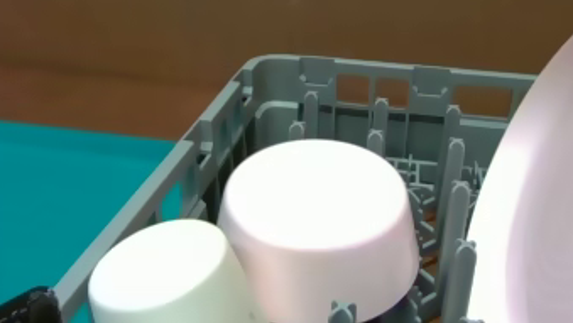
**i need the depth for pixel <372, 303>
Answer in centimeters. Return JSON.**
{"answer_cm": 27.6}

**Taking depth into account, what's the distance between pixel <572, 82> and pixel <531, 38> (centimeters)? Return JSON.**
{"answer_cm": 27.8}

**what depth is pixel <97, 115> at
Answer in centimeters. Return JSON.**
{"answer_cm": 60.9}

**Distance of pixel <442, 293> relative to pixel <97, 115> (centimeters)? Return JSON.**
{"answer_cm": 42.4}

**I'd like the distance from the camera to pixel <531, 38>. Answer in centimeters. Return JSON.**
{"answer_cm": 54.5}

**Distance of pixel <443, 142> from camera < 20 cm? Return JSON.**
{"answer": false}

